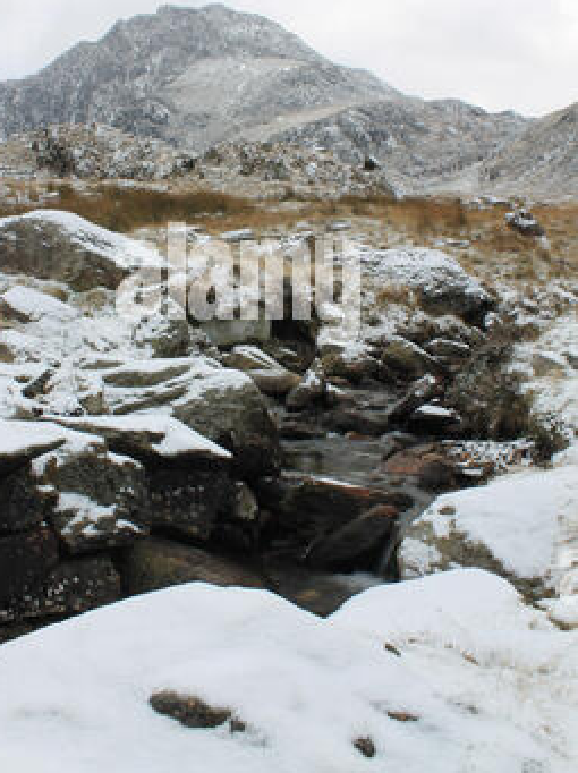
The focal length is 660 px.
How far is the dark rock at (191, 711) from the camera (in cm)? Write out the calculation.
Edge pixels: (148, 703), (245, 723)
Actual span ≈ 33.3 cm
Span in pixels = √((245 - 148)² + (723 - 703)²) = 99 px
Depth = focal length × actual span / span in pixels = 660 × 33.3 / 99 = 222.0 cm
